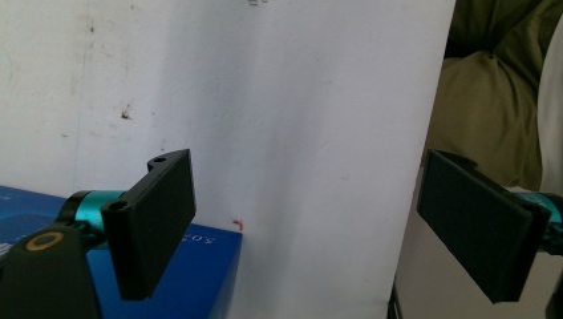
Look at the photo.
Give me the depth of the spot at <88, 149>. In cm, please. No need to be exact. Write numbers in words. twenty-five centimetres
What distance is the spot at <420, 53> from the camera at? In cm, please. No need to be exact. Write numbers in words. twenty-four centimetres
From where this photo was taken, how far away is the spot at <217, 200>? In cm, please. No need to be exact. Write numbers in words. twenty-six centimetres
